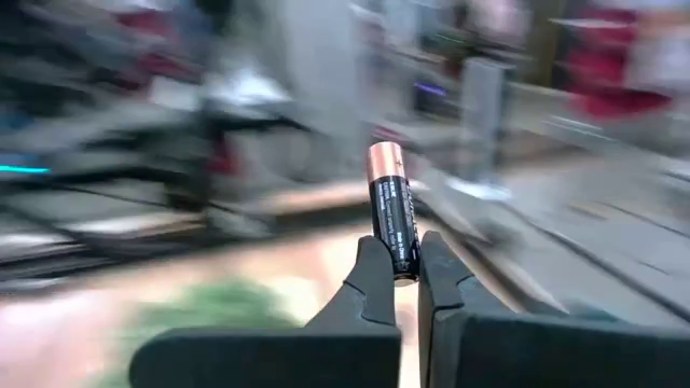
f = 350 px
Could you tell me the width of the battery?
13 mm.
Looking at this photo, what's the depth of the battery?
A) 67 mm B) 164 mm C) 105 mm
C
